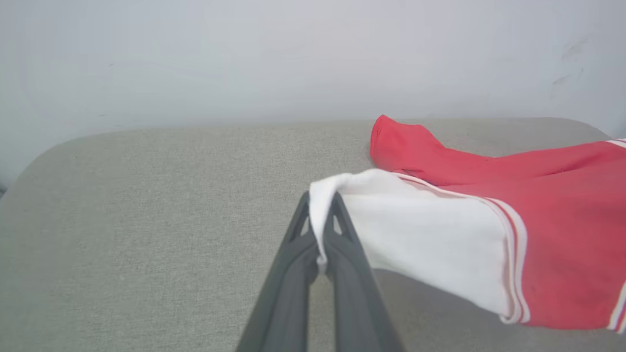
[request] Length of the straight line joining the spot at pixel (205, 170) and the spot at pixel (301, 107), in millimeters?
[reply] 316 millimeters
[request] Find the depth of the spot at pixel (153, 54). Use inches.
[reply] 21 inches
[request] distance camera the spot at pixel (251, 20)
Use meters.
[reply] 0.51 meters
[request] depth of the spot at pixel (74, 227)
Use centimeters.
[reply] 33 centimeters
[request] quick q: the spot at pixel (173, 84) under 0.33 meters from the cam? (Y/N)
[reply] N
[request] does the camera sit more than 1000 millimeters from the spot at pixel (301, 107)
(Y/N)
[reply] N
